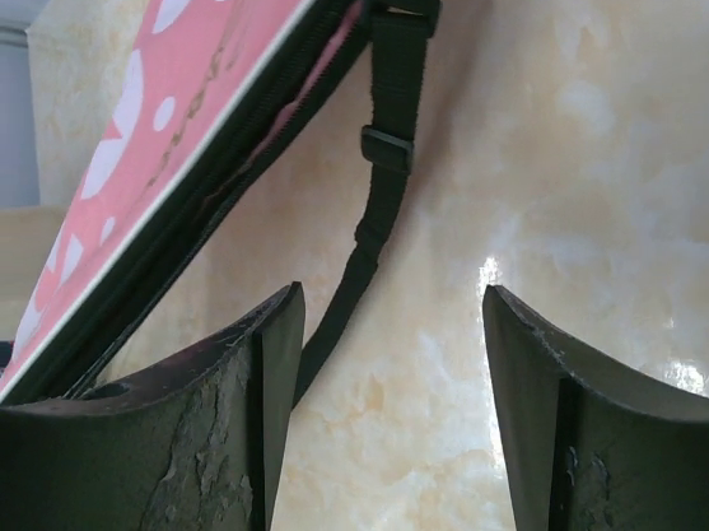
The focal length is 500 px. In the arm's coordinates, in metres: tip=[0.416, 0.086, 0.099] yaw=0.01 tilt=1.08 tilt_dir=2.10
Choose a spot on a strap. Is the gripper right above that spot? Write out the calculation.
Strap: at (383, 162)
Spot straight below the gripper: (531, 277)
Offset right in the image ≈ -0.047 m
Offset up in the image ≈ 0.048 m
Image right, in the arm's axes = (cos(yaw), sin(yaw)) = (cos(0.01), sin(0.01)) = (1.000, 0.010)
Image up, in the arm's axes = (-sin(yaw), cos(yaw)) = (-0.010, 1.000)
Move = offset right × image right + offset up × image up = -0.047 × (1.000, 0.010) + 0.048 × (-0.010, 1.000) = (-0.047, 0.048) m
Target = tip + move = (0.416, 0.086) + (-0.047, 0.048) = (0.369, 0.134) m
Length of the move = √((-0.047)² + 0.048²) = 0.067 m
Lined up (within 0.02 m)? 0.067 ≥ 0.02, so no
